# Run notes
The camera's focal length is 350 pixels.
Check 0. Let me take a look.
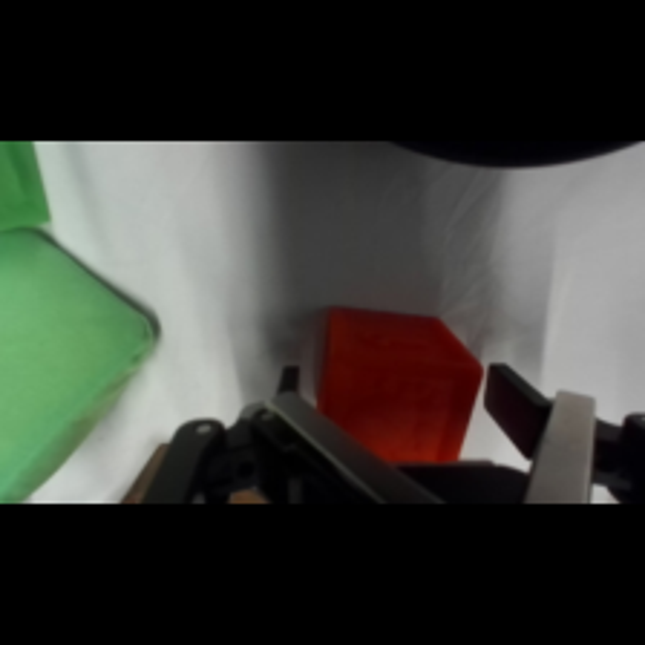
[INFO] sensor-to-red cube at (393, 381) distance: 0.132 m
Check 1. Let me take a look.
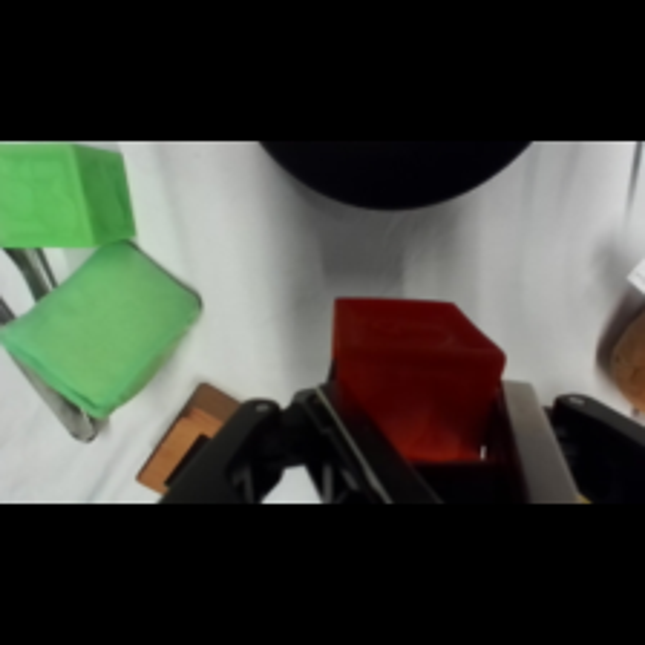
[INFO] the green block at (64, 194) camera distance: 0.197 m
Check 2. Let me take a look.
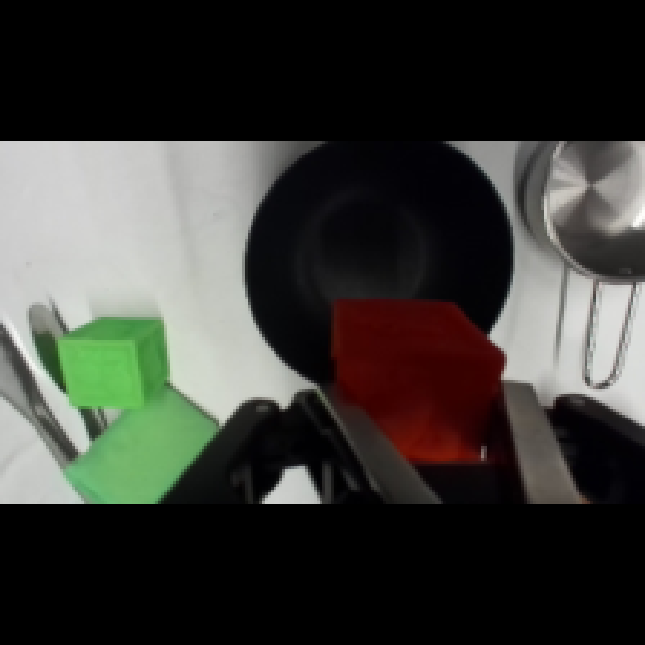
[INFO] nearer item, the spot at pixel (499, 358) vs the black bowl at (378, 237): the spot at pixel (499, 358)
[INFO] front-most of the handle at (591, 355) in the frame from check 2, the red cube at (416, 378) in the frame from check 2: the red cube
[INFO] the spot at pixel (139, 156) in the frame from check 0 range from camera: 0.147 m
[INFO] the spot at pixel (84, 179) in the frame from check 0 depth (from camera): 0.150 m
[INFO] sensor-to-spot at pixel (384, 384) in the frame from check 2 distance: 0.112 m
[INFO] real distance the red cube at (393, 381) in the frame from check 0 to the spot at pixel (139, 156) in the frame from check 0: 0.140 m
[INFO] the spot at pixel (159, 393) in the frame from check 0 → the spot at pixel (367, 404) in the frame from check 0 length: 0.114 m
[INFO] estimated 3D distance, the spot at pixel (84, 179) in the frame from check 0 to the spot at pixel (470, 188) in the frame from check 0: 0.167 m
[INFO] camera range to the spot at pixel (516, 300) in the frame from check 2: 0.303 m
